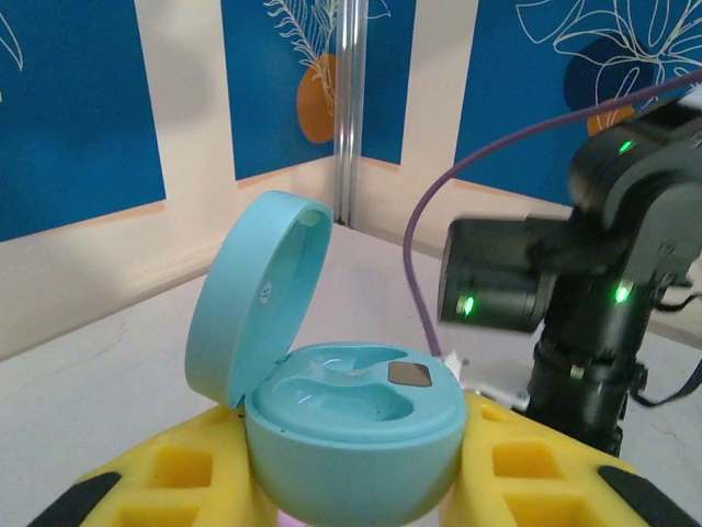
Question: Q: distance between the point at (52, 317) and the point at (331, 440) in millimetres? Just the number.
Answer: 627

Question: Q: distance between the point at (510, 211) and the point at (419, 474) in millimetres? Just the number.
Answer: 734

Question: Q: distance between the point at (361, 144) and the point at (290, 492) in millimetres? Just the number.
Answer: 869

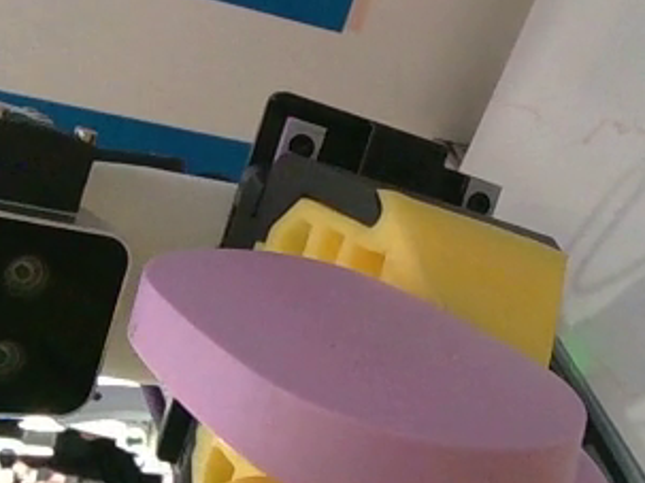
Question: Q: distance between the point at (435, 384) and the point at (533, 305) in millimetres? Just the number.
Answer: 55

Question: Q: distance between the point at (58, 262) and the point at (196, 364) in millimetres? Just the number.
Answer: 95

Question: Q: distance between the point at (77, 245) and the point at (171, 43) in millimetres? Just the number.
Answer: 568

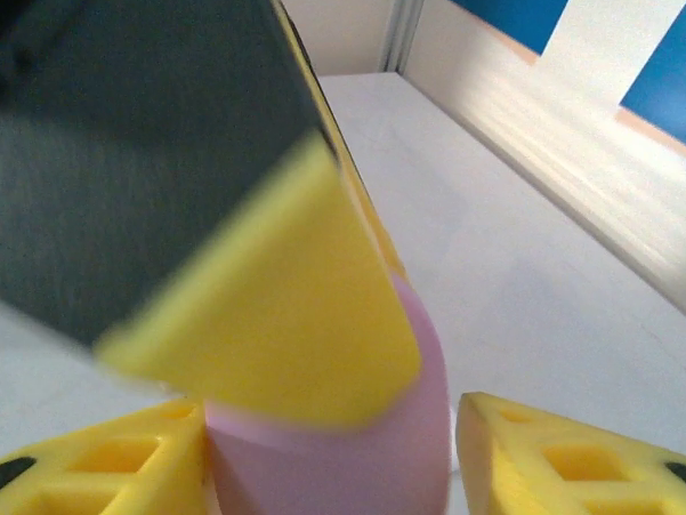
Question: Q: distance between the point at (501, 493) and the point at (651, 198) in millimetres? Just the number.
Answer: 546

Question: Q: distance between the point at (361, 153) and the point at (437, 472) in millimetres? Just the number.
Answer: 524

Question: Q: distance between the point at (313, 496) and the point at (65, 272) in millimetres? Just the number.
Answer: 48

